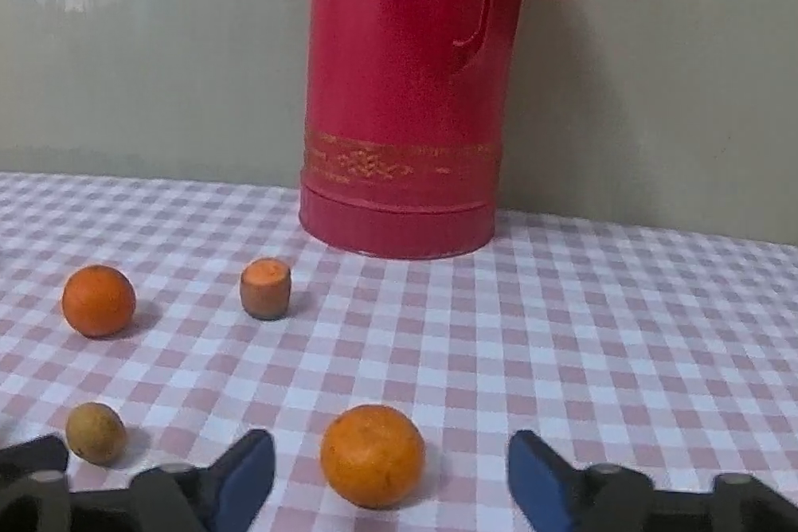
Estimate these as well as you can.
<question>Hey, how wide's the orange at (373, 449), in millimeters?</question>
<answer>38 mm</answer>
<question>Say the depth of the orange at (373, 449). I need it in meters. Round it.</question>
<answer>0.21 m</answer>
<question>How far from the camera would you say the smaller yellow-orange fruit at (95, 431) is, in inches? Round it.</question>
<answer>8 in</answer>
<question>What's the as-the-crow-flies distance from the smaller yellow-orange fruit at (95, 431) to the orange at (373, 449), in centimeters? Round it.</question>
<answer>11 cm</answer>
